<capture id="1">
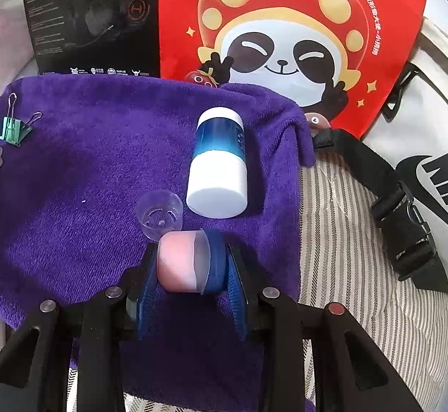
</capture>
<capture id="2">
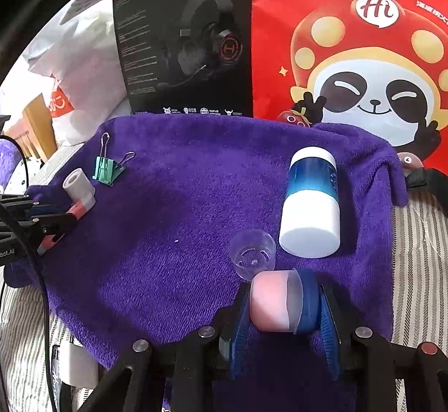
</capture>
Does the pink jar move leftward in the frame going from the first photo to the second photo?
no
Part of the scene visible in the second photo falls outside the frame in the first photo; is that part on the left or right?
left
